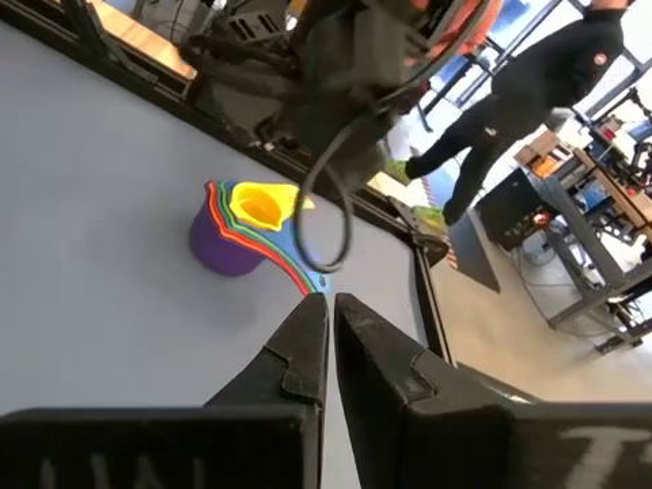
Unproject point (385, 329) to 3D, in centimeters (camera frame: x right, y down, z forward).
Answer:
(1.1, 1.6, 8.6)

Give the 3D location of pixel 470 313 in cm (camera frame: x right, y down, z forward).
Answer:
(80.1, 38.2, 253.3)

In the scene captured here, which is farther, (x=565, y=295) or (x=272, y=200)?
(x=565, y=295)

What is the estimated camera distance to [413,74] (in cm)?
26.3

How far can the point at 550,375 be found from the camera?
8.678ft

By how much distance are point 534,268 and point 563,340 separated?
0.652 m

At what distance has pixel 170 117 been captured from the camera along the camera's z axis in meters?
0.542

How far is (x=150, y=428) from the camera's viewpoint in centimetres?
3.4

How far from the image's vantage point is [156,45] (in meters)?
0.612

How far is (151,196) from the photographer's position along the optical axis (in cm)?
43.6

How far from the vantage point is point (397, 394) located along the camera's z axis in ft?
0.206

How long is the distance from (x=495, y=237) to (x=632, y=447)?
3.693 metres

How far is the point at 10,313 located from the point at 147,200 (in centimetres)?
17.3

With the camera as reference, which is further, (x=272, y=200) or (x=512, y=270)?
(x=512, y=270)

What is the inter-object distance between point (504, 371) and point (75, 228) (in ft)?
7.847

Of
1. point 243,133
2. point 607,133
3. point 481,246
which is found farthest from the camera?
point 607,133

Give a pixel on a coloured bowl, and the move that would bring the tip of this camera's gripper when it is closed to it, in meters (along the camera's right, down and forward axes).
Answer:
[239,230], offset (-0.080, -0.031, 0.276)

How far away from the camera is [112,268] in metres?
0.356
